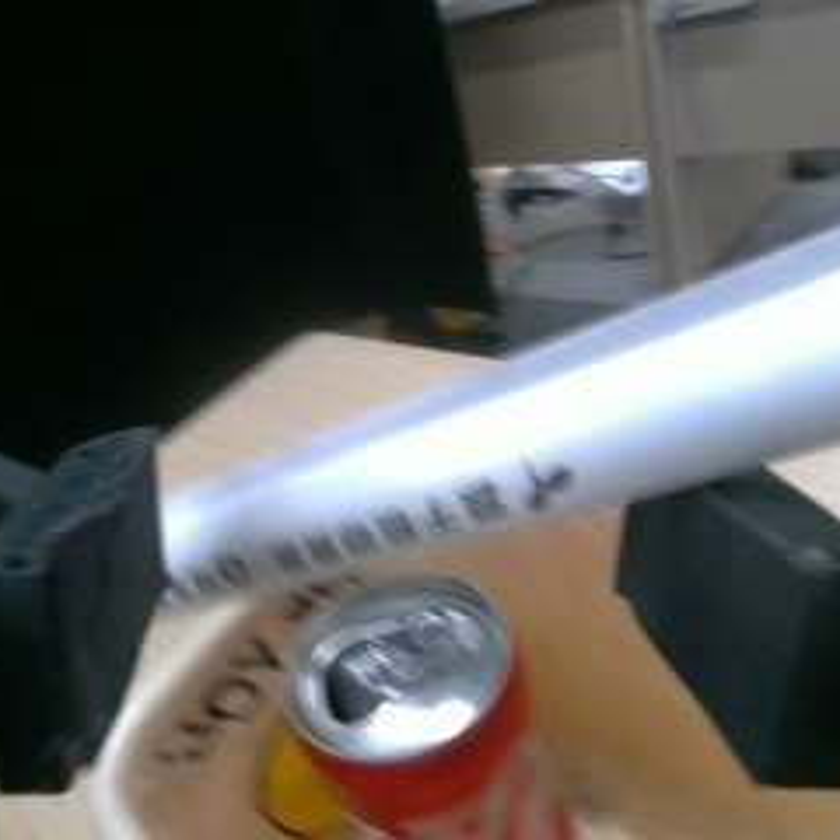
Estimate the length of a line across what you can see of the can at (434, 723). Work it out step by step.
True span ≈ 5.0 cm
Edge pixels: (315, 763), (528, 693)
Span in pixels = √((528 − 315)² + (763 − 693)²) = 224 px
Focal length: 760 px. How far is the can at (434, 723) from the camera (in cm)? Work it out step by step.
Depth = focal length × true span / span in pixels = 760 × 5.0 / 224 = 17.0 cm
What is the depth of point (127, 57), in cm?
128.5
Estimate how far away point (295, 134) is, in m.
1.600
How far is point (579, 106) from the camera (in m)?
1.741
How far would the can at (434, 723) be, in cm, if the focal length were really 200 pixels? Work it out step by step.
Depth = focal length × true span / span in pixels = 200 × 5.0 / 224 = 4.5 cm
